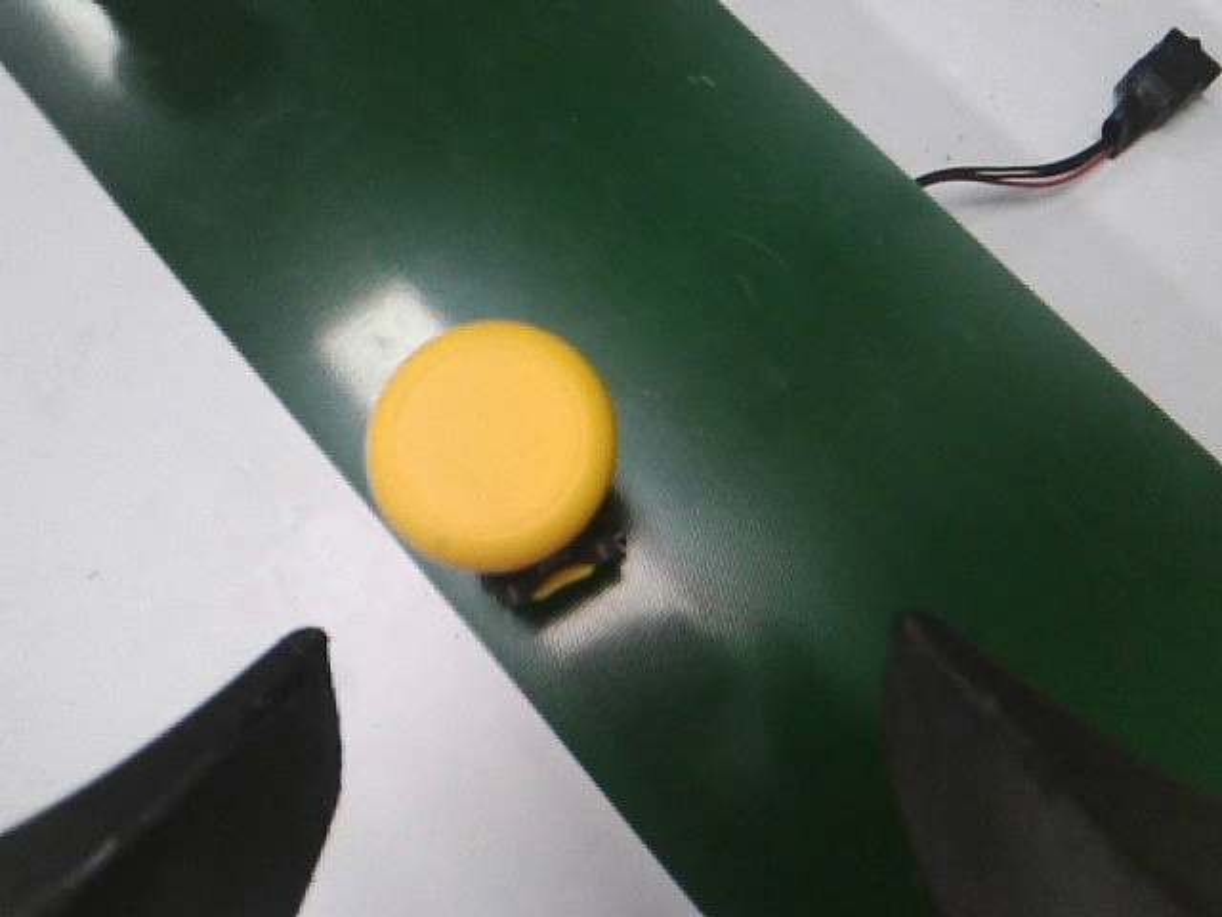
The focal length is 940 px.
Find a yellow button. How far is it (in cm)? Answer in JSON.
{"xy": [489, 449], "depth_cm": 14.8}
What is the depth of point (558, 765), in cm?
26.7
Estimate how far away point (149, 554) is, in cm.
28.3
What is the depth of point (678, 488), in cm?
21.2
